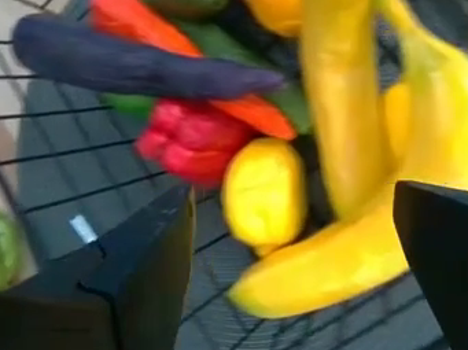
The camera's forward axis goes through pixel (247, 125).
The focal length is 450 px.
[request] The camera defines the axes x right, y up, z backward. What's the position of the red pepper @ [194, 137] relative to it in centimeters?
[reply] (-3.4, -0.7, -24.6)
